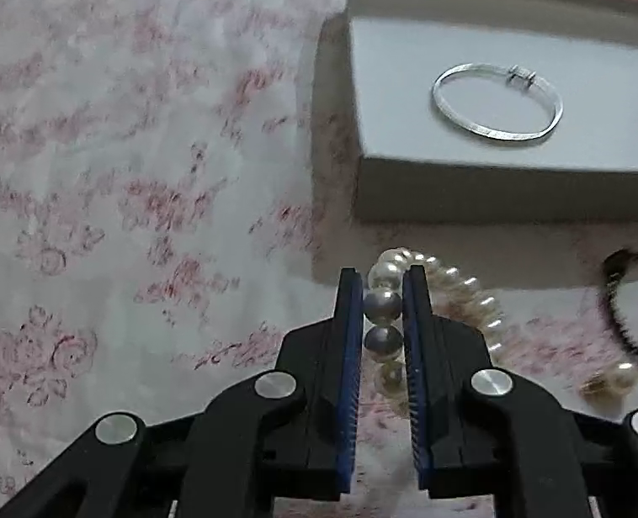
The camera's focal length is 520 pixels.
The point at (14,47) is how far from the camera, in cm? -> 29.2cm.
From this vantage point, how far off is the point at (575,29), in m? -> 0.322m.
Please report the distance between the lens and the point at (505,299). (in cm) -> 18.8cm.
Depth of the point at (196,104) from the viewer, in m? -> 0.257m.
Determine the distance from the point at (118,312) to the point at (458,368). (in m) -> 0.133m.
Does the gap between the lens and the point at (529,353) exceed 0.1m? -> Yes.
